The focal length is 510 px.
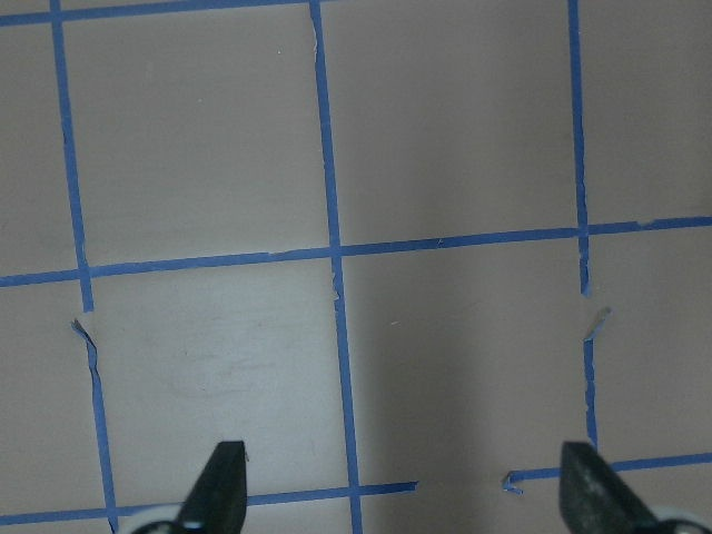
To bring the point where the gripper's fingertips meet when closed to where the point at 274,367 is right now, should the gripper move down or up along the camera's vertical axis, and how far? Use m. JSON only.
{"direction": "down", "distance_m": 0.041}

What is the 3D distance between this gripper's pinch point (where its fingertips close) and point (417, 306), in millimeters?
343

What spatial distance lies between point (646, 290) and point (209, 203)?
432 millimetres

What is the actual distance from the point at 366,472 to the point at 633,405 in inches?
10.79

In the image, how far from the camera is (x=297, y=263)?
1.619 feet

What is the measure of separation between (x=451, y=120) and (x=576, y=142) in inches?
4.83

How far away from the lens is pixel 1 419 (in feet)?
1.637

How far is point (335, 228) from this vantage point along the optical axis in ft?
1.614

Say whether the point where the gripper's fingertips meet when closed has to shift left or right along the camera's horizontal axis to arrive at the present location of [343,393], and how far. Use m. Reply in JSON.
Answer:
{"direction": "left", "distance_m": 0.029}

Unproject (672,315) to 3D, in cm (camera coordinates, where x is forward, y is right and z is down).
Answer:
(50.6, 30.7, 4.9)

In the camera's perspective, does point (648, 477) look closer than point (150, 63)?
No

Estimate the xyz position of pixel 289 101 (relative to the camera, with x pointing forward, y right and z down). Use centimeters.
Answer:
(48.4, -6.7, -15.4)

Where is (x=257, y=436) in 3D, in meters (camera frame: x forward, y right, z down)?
(0.506, -0.102, 0.168)

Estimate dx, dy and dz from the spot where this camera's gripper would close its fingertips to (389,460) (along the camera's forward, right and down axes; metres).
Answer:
(0.350, 0.017, 0.134)

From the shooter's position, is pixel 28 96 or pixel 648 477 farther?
pixel 648 477

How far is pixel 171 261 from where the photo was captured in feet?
1.612

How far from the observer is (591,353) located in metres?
0.507

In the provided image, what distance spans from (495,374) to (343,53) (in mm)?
341

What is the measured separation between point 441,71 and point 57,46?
358 mm

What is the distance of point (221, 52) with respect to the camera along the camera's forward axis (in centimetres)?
47.9

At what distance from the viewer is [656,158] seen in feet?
1.623

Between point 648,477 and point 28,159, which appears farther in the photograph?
point 648,477

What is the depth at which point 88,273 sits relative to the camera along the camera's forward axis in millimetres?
491

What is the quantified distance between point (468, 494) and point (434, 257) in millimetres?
241

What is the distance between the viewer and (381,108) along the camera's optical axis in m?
0.486
